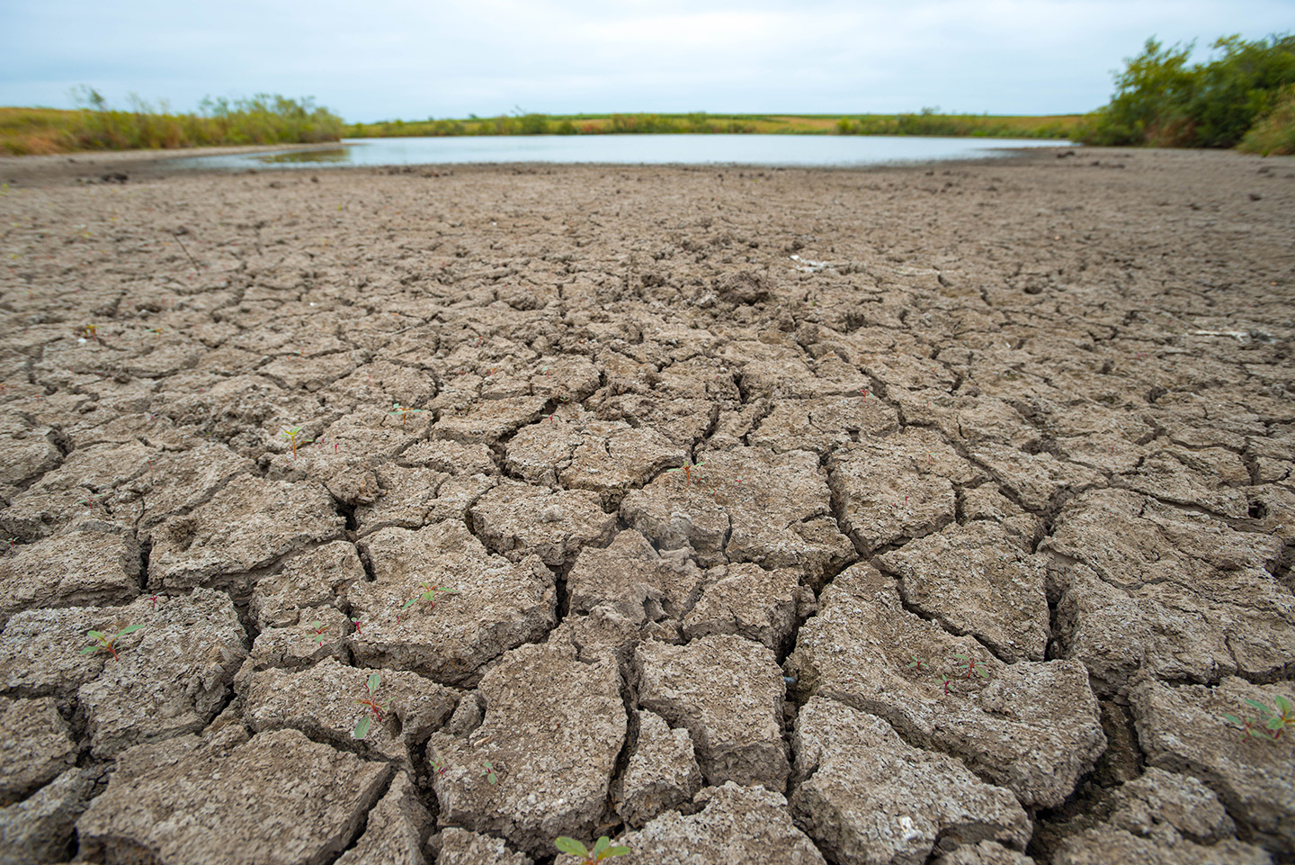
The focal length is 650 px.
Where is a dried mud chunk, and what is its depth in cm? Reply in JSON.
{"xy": [974, 709], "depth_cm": 38.5}
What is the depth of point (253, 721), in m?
0.381
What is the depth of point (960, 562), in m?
0.437
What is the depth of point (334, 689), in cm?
38.9
